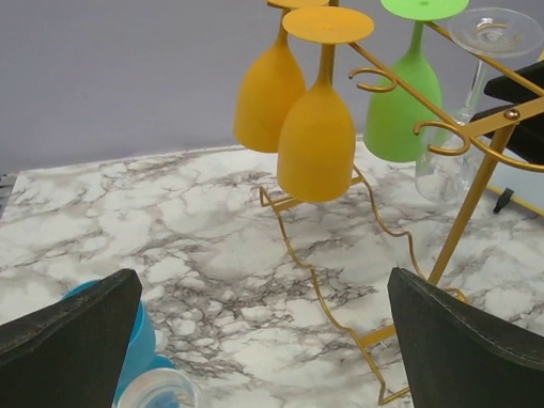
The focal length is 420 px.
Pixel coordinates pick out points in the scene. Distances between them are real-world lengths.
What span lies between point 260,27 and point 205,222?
1.004 feet

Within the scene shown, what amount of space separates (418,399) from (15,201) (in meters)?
0.741

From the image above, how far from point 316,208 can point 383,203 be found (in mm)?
108

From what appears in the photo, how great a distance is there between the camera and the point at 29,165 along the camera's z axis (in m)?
0.754

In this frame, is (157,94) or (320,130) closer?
(320,130)

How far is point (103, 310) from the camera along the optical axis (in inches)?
4.69

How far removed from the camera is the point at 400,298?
13.5 cm

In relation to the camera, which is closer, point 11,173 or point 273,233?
point 273,233

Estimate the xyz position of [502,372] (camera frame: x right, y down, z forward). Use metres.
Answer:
(0.041, 0.030, 0.071)

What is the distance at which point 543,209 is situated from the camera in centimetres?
61.9

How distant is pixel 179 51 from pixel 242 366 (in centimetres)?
46.6

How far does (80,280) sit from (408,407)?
45.5 cm

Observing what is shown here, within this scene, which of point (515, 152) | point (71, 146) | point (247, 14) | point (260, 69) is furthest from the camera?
point (71, 146)

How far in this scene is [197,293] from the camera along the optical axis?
56.3cm

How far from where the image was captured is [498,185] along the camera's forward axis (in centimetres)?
65.3

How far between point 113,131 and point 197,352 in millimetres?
422

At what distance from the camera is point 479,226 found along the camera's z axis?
634 mm

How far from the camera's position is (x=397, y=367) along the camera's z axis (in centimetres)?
48.5

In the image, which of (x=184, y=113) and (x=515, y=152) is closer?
(x=515, y=152)

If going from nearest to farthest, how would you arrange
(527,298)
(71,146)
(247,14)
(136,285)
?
(136,285)
(527,298)
(247,14)
(71,146)

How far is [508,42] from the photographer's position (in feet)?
1.030

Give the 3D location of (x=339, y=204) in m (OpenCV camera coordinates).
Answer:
(0.108, 0.001, 0.673)

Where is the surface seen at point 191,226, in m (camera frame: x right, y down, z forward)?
(-0.123, 0.036, 0.646)
